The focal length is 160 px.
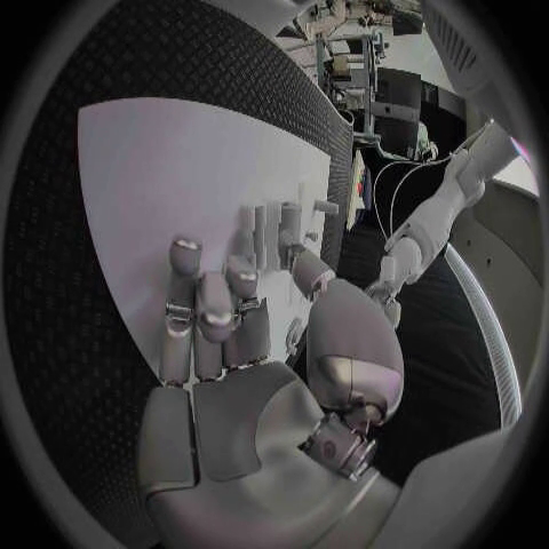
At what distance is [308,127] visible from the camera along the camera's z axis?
20.0cm

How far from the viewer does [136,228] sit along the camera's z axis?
2.67 inches

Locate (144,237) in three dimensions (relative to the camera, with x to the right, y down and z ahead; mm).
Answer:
(-76, -18, 73)

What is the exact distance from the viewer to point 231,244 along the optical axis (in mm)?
134

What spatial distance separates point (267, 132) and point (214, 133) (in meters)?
0.07

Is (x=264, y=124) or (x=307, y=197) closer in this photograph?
(x=264, y=124)

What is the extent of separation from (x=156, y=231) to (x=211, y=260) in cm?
4.8

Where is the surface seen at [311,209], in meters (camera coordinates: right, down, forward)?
(0.074, -0.091, 0.257)

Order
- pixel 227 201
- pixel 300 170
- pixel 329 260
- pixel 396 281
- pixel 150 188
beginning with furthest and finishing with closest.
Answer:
pixel 329 260 → pixel 396 281 → pixel 300 170 → pixel 227 201 → pixel 150 188

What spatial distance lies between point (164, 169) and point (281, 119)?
0.475ft

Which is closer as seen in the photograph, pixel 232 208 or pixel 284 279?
pixel 232 208

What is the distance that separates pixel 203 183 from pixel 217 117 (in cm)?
4.4

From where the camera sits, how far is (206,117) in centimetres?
8.2

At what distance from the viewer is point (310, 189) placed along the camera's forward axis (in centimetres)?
23.9

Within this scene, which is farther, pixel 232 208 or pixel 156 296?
pixel 232 208

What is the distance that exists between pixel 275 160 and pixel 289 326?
0.26 meters

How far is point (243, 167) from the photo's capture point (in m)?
0.12

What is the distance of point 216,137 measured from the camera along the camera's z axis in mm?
94

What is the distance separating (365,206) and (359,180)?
29.1cm

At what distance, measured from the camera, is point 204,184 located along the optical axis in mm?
98

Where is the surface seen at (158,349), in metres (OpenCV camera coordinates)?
(-0.085, 0.046, 0.093)

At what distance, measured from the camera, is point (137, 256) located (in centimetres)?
7.2

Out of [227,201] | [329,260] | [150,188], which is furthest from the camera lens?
[329,260]
